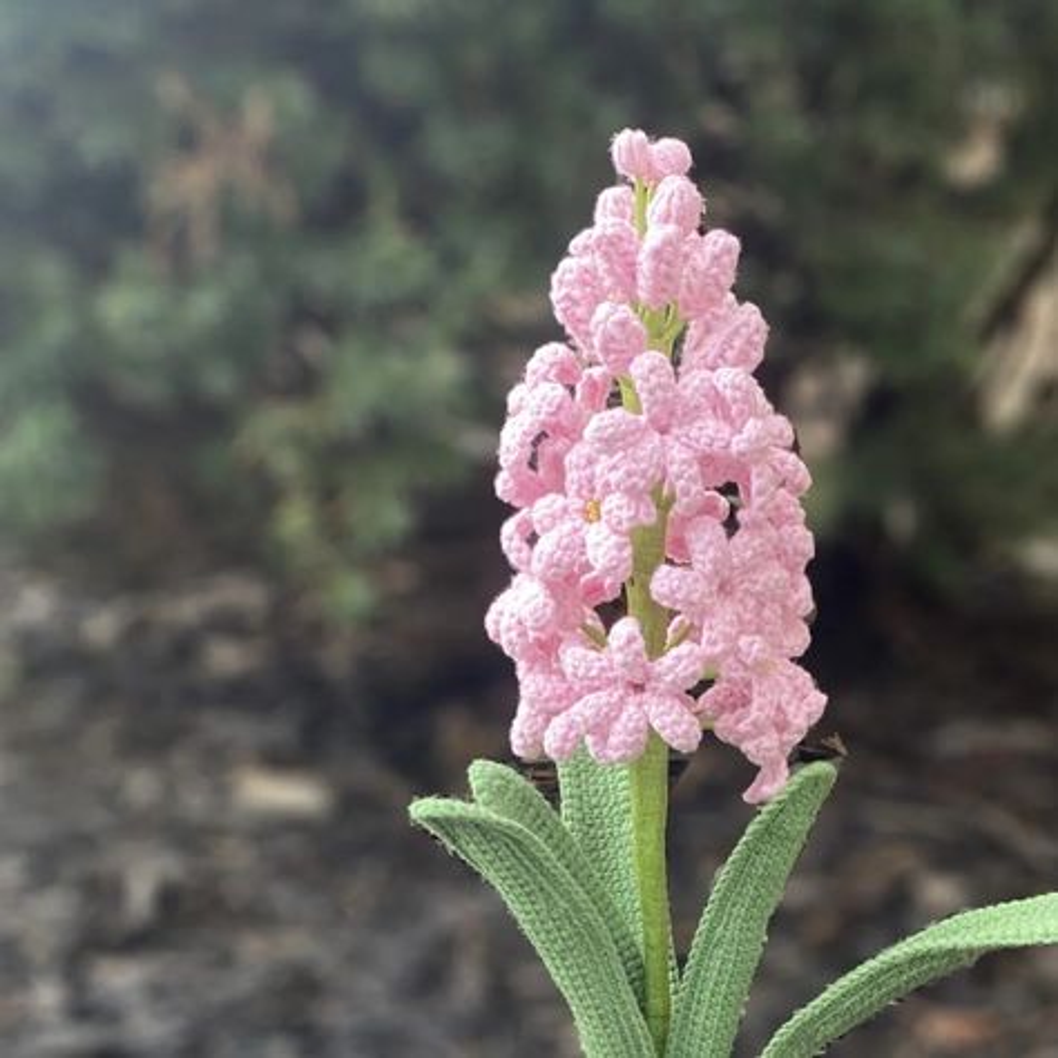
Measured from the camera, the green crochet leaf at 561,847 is 49cm away.
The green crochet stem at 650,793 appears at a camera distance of 48cm.
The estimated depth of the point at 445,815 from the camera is 46cm.
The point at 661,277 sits 45cm from the camera.
